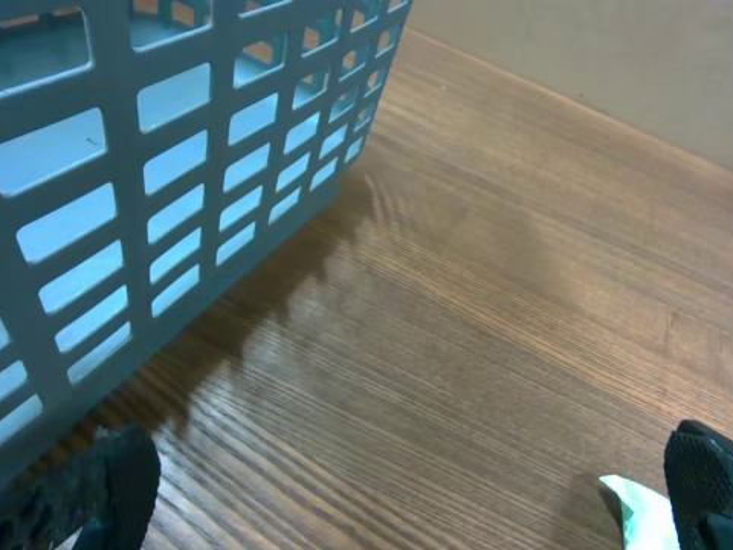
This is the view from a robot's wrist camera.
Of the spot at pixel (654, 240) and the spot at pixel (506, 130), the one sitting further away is the spot at pixel (506, 130).
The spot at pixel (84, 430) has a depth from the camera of 0.220 m.
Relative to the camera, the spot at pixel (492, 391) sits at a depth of 0.266 m.
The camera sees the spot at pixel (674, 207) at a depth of 0.435 m.
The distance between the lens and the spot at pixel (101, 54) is 0.114 m.
